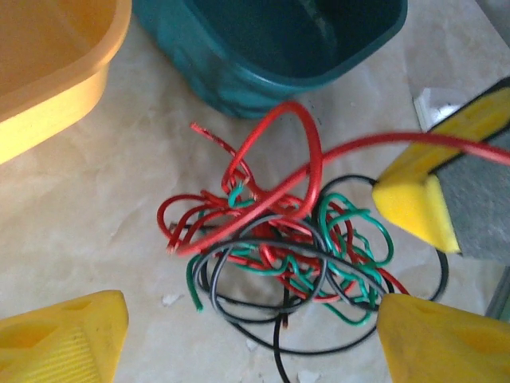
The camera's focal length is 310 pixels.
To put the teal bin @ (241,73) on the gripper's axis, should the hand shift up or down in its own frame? Up.
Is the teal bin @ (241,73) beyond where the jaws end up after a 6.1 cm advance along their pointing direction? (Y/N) Y.
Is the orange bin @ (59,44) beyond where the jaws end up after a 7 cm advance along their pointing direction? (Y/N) Y.
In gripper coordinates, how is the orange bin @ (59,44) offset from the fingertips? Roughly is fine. Left by 11 cm, up by 7 cm, forward by 12 cm.
